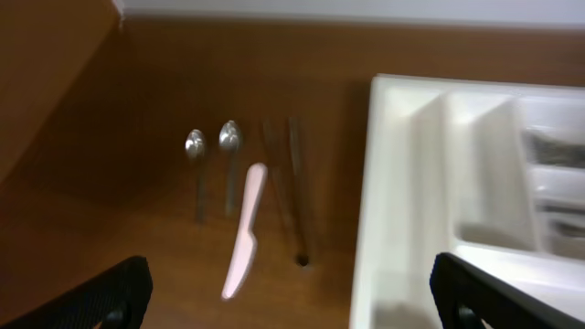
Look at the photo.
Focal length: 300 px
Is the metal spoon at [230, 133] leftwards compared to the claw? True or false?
True.

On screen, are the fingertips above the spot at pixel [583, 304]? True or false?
True.

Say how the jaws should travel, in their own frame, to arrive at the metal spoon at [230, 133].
Left 93mm, down 78mm and forward 341mm.

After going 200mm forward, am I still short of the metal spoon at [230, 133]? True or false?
True.

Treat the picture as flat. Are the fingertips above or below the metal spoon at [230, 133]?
Below.

